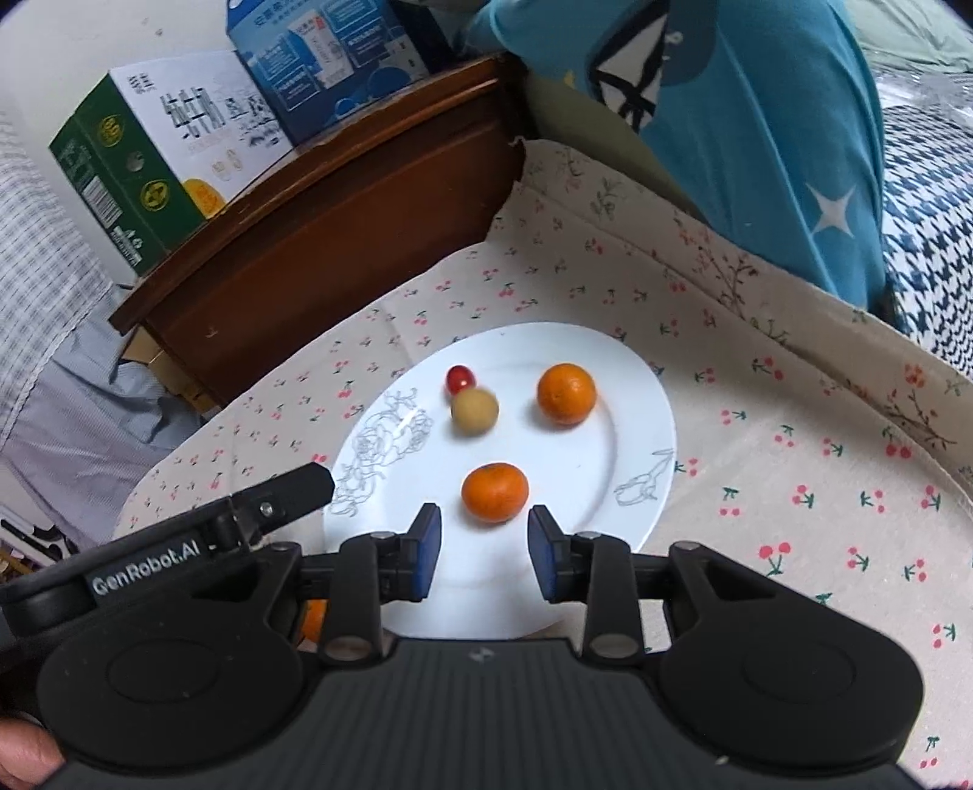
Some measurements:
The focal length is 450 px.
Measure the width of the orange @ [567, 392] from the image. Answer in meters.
About 0.031 meters across.

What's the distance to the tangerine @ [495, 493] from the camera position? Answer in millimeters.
206 millimeters from the camera.

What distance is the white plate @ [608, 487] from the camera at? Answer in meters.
I'd estimate 0.206 meters.

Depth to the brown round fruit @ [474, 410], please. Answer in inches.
Looks like 10.0 inches.

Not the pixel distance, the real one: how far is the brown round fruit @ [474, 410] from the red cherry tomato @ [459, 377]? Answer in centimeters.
3.5 centimeters

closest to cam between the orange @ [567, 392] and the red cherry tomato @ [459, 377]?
the orange

